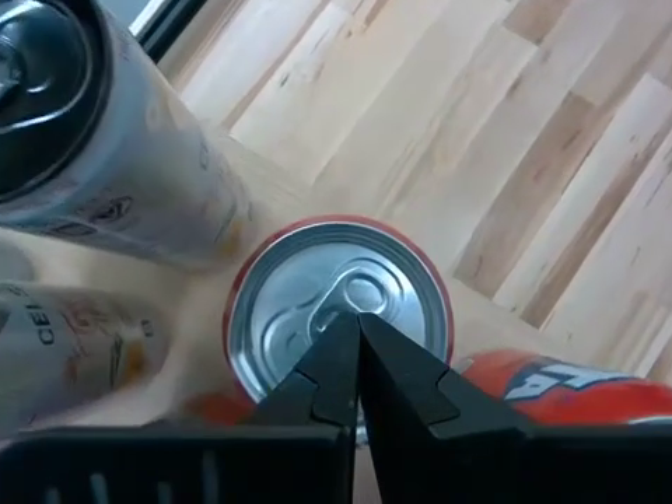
Can you tell how far the red can at column 301, row 287 is from the camera? Tell me briefly.
The depth is 11.8 cm.
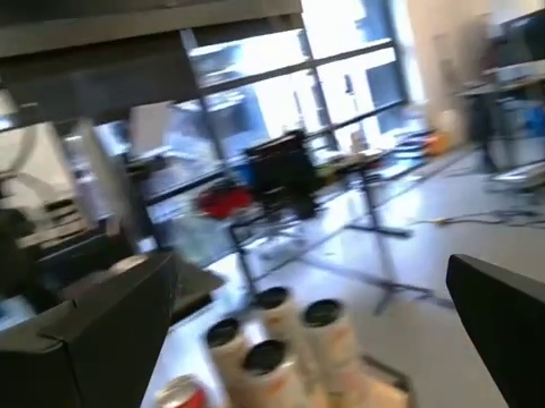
Can you tell how far the cans at column 263, row 360 is from the camera? Tell me briefly.
The depth is 38.8 cm.
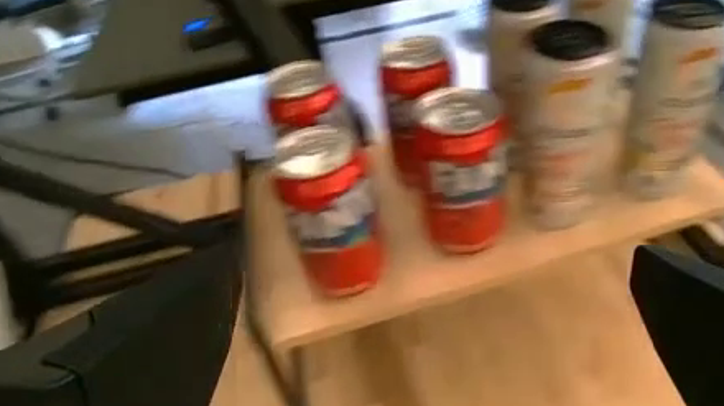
Can you tell how far the spot at pixel column 135, row 346 is from the camera? Tell me briefly.
The depth is 7.2 cm.
